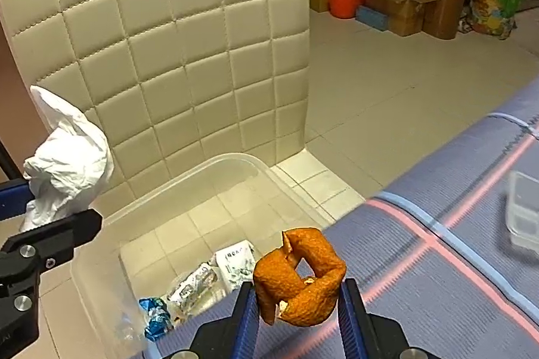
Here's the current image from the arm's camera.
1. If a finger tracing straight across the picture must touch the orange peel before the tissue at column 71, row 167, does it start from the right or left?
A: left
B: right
B: right
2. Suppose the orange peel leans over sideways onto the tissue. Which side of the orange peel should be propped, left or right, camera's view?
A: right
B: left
B: left
